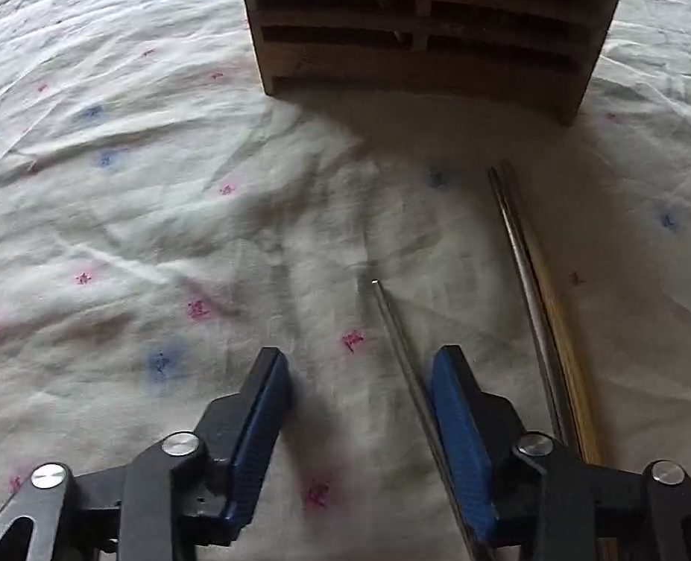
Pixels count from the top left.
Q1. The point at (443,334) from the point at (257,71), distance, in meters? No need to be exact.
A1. Just about 0.15 m.

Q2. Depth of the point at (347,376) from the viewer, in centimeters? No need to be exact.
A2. I'd say 13 cm.

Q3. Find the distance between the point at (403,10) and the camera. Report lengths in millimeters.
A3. I'd say 148 mm.

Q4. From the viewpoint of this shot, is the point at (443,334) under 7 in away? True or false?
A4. True

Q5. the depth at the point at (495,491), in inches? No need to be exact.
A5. The camera is 3 in from the point at (495,491).

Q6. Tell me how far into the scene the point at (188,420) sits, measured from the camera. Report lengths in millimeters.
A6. Estimated at 120 mm.

